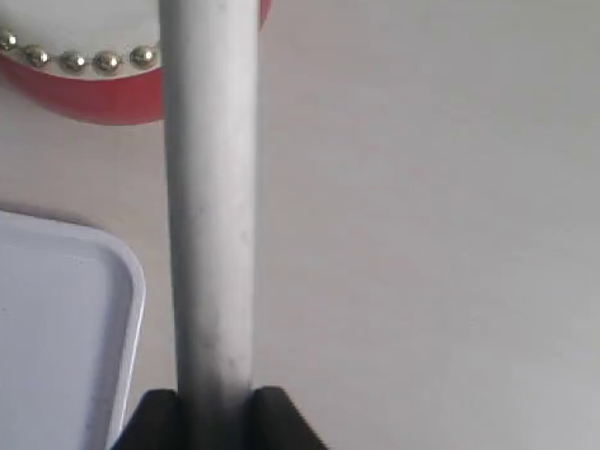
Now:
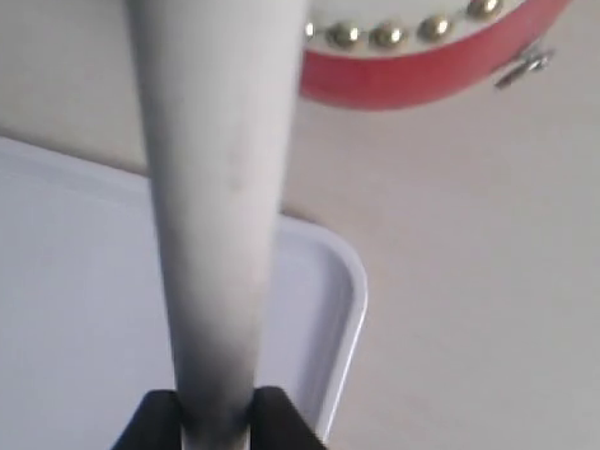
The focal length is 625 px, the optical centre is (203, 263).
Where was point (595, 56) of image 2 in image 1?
[298, 75]
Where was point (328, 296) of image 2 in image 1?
[112, 292]
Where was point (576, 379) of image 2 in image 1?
[316, 336]
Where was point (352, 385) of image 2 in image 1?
[142, 368]
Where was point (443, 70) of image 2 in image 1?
[161, 89]
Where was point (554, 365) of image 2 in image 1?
[298, 327]
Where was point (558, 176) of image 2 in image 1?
[282, 172]
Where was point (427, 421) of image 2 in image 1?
hidden
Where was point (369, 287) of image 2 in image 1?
[147, 280]
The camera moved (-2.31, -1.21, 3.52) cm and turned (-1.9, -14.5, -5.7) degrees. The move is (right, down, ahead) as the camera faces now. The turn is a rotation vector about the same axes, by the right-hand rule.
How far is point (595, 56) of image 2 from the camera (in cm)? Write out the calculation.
Same point in image 1: (298, 75)
Lens distortion: small
Corrected for the turn = (298, 75) rotated by (1.9, 14.5, 5.7) degrees = (494, 56)
Parallax in x = 494 - 595 = -101 px
Pixels from centre = 494 - 203 = 291 px
Depth = (focal length × move right - pixels from centre × move ahead) / parallax = (625 × (-2.31) - 291 × 3.52) / (-101) = (-1443.75 - 1024.32) / (-101) = -2468.07 / (-101) = 24.4 cm
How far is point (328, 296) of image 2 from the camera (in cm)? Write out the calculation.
Same point in image 1: (112, 292)
Lens distortion: small
Corrected for the turn = (112, 292) rotated by (1.9, 14.5, 5.7) degrees = (269, 270)
Parallax in x = 269 - 328 = -59 px
Pixels from centre = 269 - 203 = 66 px
Depth = (focal length × move right - pixels from centre × move ahead) / parallax = (625 × (-2.31) - 66 × 3.52) / (-59) = (-1443.75 - 232.32) / (-59) = -1676.07 / (-59) = 28.4 cm
